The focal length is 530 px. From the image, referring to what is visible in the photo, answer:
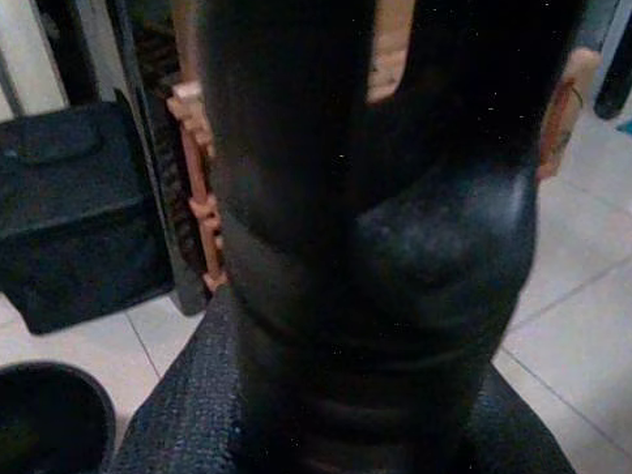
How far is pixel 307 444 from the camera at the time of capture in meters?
0.057

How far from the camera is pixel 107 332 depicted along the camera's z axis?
101.9 cm

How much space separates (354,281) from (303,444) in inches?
0.75

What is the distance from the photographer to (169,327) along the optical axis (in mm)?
1031

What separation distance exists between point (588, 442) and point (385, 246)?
0.979m

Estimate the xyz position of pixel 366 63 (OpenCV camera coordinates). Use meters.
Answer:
(0.004, -0.016, 0.048)

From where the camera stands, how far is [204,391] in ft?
0.198

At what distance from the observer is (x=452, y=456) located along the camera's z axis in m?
0.062

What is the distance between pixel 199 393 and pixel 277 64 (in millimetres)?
37

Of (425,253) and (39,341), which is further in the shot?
(39,341)

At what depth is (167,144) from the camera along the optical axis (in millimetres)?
828

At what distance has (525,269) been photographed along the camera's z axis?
62 mm

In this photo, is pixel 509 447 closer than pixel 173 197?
Yes

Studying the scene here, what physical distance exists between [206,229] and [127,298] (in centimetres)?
27.5

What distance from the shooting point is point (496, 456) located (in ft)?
0.197

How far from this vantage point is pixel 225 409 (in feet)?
0.195

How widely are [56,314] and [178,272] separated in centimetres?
26.1

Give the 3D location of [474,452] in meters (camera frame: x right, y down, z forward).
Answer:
(0.018, 0.025, 0.061)

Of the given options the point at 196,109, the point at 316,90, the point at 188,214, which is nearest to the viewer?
the point at 316,90

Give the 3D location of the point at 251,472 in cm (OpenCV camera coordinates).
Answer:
(-0.8, 2.8, 6.1)

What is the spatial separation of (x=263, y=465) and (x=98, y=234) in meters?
0.953

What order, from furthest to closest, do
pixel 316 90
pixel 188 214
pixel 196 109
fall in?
pixel 188 214, pixel 196 109, pixel 316 90

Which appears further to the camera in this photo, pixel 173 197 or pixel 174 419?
pixel 173 197
